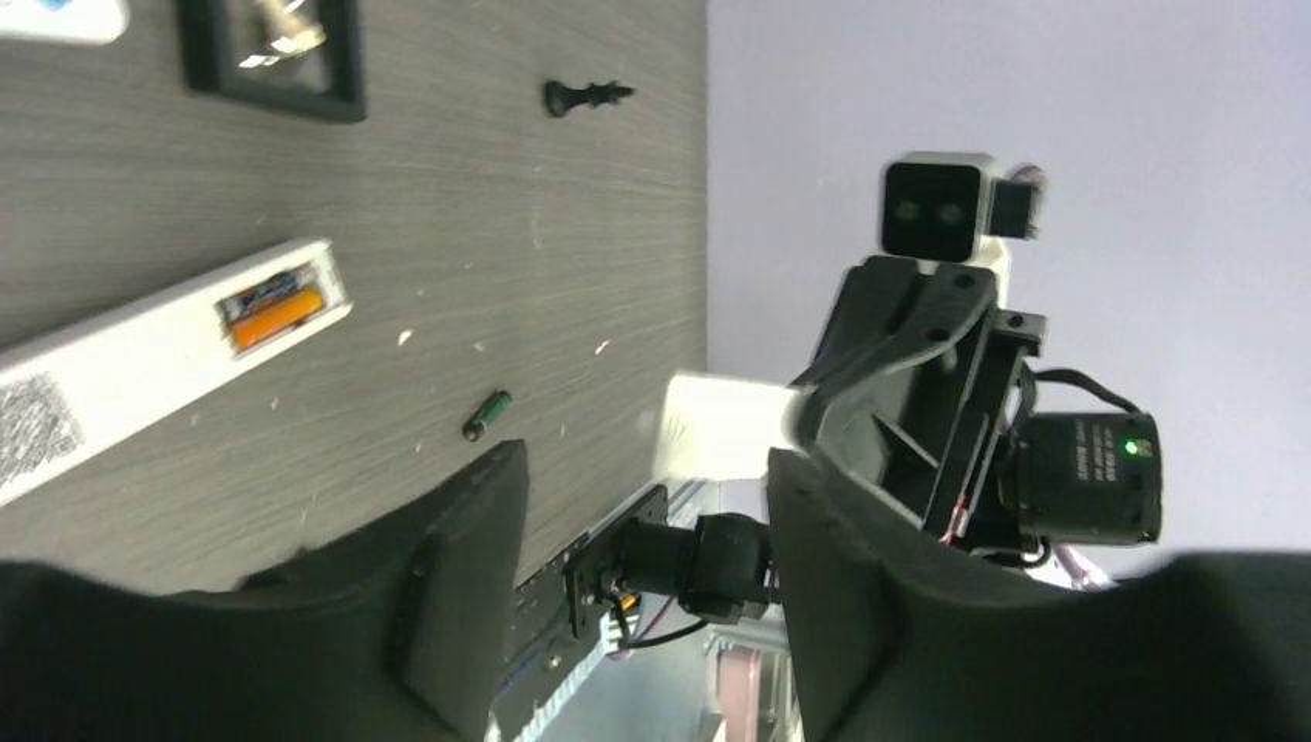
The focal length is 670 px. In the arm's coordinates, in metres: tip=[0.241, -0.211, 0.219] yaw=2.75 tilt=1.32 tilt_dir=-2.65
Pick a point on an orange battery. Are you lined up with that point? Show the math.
Orange battery: at (282, 317)
Going straight down, the gripper lands at: (131, 422)
Offset right in the picture ≈ 0.056 m
Offset up in the picture ≈ 0.037 m
Picture right, in the arm's axes = (cos(yaw), sin(yaw)) = (cos(2.75), sin(2.75)) = (-0.924, 0.382)
Picture up, in the arm's axes = (-sin(yaw), cos(yaw)) = (-0.382, -0.924)
Move = offset right × picture right + offset up × picture up = 0.056 × (-0.924, 0.382) + 0.037 × (-0.382, -0.924) = (-0.066, -0.013) m
Target = tip + move = (0.241, -0.211) + (-0.066, -0.013) = (0.175, -0.224) m
Distance to move = √((-0.066)² + (-0.013)²) = 0.067 m
Lined up (within 0.02 m)? 0.067 ≥ 0.02, so no
